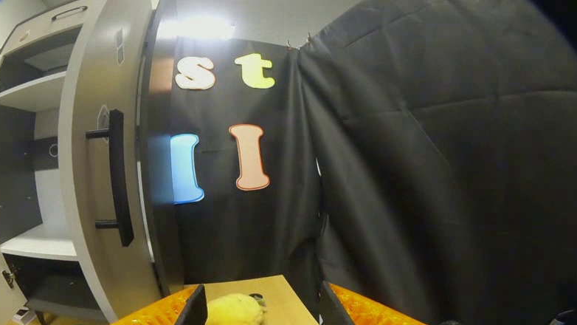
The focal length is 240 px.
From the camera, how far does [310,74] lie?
45.07 inches

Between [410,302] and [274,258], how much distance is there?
2.071 feet

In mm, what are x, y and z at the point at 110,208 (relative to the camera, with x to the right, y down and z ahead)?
(-200, 54, 203)

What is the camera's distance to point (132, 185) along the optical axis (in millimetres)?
312

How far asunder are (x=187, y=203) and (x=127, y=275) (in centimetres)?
61.4

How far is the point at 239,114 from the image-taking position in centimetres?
100.1

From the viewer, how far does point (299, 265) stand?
101.2 centimetres

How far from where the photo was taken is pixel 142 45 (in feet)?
1.074

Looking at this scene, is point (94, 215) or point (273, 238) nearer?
point (94, 215)

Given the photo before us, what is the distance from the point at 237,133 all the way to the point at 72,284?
91.2cm

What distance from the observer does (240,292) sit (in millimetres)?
750

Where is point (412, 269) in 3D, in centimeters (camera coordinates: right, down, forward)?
(43.1, 38.2, 63.0)

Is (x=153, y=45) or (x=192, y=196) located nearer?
(x=153, y=45)

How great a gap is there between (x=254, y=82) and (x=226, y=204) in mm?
679

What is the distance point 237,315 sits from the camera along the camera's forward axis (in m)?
0.487

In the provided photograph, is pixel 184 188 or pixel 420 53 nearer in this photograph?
pixel 420 53

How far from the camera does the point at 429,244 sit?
58.4 cm

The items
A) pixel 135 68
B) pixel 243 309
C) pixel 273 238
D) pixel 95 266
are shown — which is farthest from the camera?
pixel 273 238

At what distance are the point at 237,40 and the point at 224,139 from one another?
0.695 meters

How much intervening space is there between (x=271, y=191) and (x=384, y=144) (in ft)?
1.720

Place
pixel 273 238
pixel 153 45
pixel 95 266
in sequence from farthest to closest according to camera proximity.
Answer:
pixel 273 238, pixel 153 45, pixel 95 266

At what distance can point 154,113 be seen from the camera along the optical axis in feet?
1.354

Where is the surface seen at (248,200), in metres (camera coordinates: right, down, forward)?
(-0.165, 0.177, 0.939)
